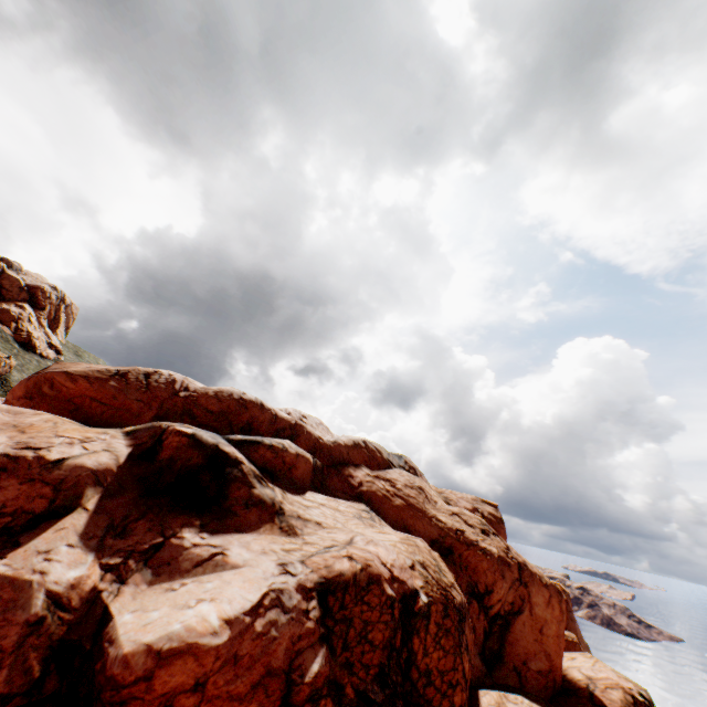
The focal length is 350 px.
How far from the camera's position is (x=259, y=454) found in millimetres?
24078

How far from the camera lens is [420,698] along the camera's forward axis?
1465 centimetres

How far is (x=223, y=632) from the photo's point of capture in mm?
11359

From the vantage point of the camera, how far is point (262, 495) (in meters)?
20.4

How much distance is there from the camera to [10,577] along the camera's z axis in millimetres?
11883

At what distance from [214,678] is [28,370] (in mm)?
71812

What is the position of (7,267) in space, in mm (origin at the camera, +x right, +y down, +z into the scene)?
(-71150, -17589, 72625)

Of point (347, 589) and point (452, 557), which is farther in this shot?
point (452, 557)

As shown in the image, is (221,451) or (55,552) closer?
(55,552)

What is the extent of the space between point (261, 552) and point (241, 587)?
9.45ft

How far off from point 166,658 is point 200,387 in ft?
70.3

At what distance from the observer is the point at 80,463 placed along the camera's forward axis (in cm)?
1700

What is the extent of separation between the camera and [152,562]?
15109 millimetres

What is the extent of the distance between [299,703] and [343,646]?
2.30m

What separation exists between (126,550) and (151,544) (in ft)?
3.22

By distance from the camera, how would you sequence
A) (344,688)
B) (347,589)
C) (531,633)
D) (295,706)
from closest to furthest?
(295,706), (344,688), (347,589), (531,633)

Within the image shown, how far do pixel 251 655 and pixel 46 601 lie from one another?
7.08 meters

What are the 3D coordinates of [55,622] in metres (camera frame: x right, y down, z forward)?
(-9.87, 8.92, 11.72)

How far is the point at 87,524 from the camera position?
15.2m

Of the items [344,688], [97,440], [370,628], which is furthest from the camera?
[97,440]

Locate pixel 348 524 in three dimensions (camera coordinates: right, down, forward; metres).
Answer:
(-0.31, 10.53, 21.81)

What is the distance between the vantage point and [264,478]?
2217 centimetres

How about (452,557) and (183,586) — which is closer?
(183,586)
